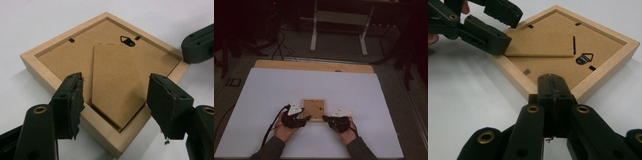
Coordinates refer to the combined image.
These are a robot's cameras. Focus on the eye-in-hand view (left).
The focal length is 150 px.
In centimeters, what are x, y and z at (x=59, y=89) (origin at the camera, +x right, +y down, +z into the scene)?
(-2.4, 0.5, 7.4)

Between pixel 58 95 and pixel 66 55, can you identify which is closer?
pixel 58 95

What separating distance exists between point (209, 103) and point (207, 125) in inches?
4.68

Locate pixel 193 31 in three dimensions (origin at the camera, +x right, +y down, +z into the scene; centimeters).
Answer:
(13.7, -7.7, 23.3)

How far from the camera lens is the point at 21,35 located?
0.19 meters

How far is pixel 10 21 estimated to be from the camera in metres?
0.21

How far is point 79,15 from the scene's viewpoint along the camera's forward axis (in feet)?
0.76

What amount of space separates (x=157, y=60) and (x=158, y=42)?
2.4 centimetres

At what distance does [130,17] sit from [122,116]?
192mm

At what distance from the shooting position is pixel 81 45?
14.6cm

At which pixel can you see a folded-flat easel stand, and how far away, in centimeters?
(116, 87), 11.6 centimeters

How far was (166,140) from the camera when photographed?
4.89 inches

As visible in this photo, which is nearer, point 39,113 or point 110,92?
point 39,113

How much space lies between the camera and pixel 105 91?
0.370ft

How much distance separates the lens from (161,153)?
0.385 feet

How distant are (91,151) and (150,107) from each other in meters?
0.06

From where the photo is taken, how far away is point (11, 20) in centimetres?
20.8

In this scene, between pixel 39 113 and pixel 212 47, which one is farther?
pixel 212 47
